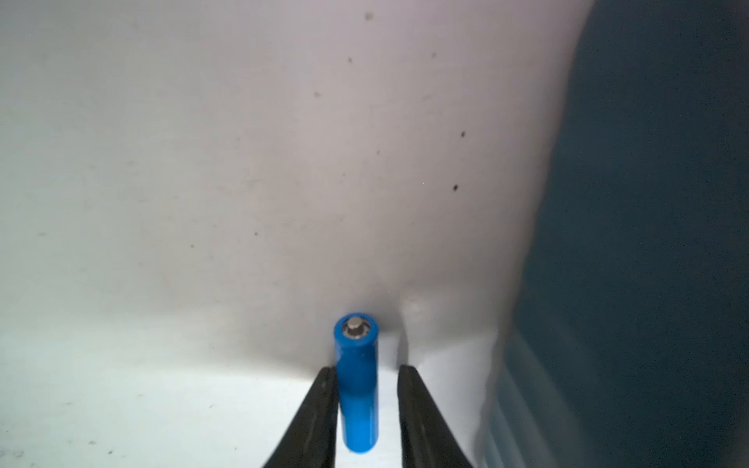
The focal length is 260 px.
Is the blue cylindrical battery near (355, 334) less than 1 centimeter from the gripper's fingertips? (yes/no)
No
